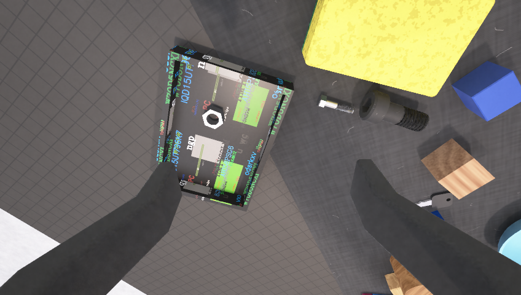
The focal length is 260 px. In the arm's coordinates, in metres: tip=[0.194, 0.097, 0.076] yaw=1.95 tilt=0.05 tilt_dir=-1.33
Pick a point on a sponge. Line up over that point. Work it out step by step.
Sponge: pixel (393, 39)
Where the gripper would land: (271, 85)
Offset right in the picture ~ 0.074 m
Offset up in the picture ~ 0.034 m
Picture right, in the arm's axes = (cos(yaw), sin(yaw)) = (cos(1.95), sin(1.95)) = (-0.370, 0.929)
Picture up, in the arm's axes = (-sin(yaw), cos(yaw)) = (-0.929, -0.370)
Move = offset right * picture right + offset up * picture up = 0.074 * (-0.370, 0.929) + 0.034 * (-0.929, -0.370) = (-0.059, 0.056) m
Goal = tip + move = (0.194, 0.097) + (-0.059, 0.056) = (0.135, 0.153) m
Length of the move = sqrt((-0.059)**2 + 0.056**2) = 0.081 m
Lined up before the move (within 0.02 m)? 0.081 >= 0.02, so no
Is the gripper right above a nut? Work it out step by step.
Nut: pixel (211, 121)
Where the gripper would land: (271, 85)
Offset right in the picture ~ -0.053 m
Offset up in the picture ~ -0.037 m
Picture right, in the arm's axes = (cos(yaw), sin(yaw)) = (cos(1.95), sin(1.95)) = (-0.370, 0.929)
Picture up, in the arm's axes = (-sin(yaw), cos(yaw)) = (-0.929, -0.370)
Move = offset right * picture right + offset up * picture up = -0.053 * (-0.370, 0.929) + (-0.037) * (-0.929, -0.370) = (0.054, -0.036) m
Goal = tip + move = (0.194, 0.097) + (0.054, -0.036) = (0.248, 0.061) m
Length of the move = sqrt(0.054**2 + (-0.036)**2) = 0.065 m
Lined up (within 0.02 m)? 0.065 >= 0.02, so no
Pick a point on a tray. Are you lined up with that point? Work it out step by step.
Tray: pixel (228, 145)
Where the gripper would land: (271, 85)
Offset right in the picture ~ -0.040 m
Offset up in the picture ~ -0.064 m
Picture right, in the arm's axes = (cos(yaw), sin(yaw)) = (cos(1.95), sin(1.95)) = (-0.370, 0.929)
Picture up, in the arm's axes = (-sin(yaw), cos(yaw)) = (-0.929, -0.370)
Move = offset right * picture right + offset up * picture up = -0.040 * (-0.370, 0.929) + (-0.064) * (-0.929, -0.370) = (0.074, -0.013) m
Goal = tip + move = (0.194, 0.097) + (0.074, -0.013) = (0.268, 0.084) m
Length of the move = sqrt(0.074**2 + (-0.013)**2) = 0.075 m
Lined up (within 0.02 m)? 0.075 >= 0.02, so no
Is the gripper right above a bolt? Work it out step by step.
Bolt: pixel (333, 104)
Where the gripper would land: (271, 85)
Offset right in the picture ~ 0.050 m
Offset up in the picture ~ -0.020 m
Picture right, in the arm's axes = (cos(yaw), sin(yaw)) = (cos(1.95), sin(1.95)) = (-0.370, 0.929)
Picture up, in the arm's axes = (-sin(yaw), cos(yaw)) = (-0.929, -0.370)
Move = offset right * picture right + offset up * picture up = 0.050 * (-0.370, 0.929) + (-0.020) * (-0.929, -0.370) = (0.000, 0.054) m
Goal = tip + move = (0.194, 0.097) + (0.000, 0.054) = (0.194, 0.151) m
Length of the move = sqrt(0.000**2 + 0.054**2) = 0.054 m
Lined up (within 0.02 m)? 0.054 >= 0.02, so no
